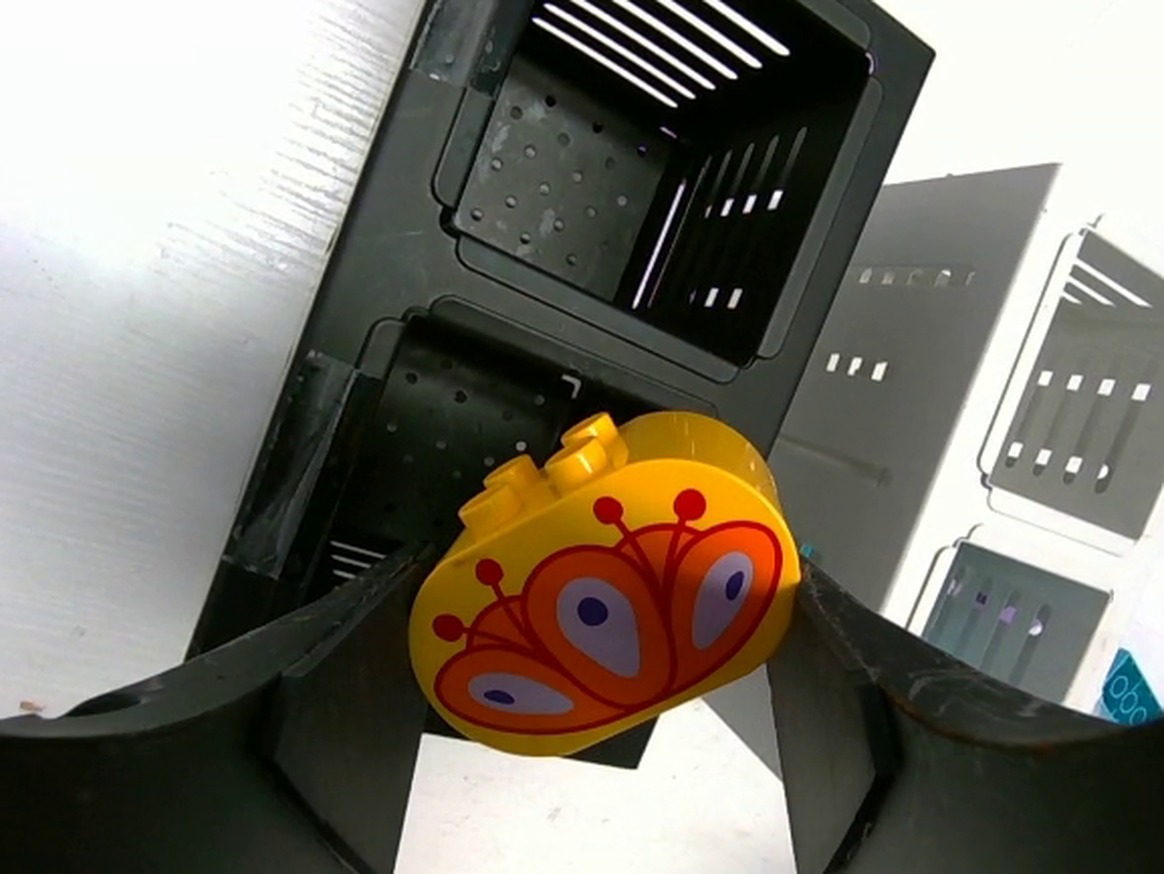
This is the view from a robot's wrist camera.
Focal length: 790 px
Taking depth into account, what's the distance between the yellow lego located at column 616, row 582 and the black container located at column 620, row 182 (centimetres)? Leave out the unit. 18.6
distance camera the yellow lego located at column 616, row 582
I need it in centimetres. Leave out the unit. 12.6
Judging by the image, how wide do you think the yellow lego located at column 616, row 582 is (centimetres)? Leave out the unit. 6.4
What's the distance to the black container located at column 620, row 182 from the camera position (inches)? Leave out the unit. 10.7
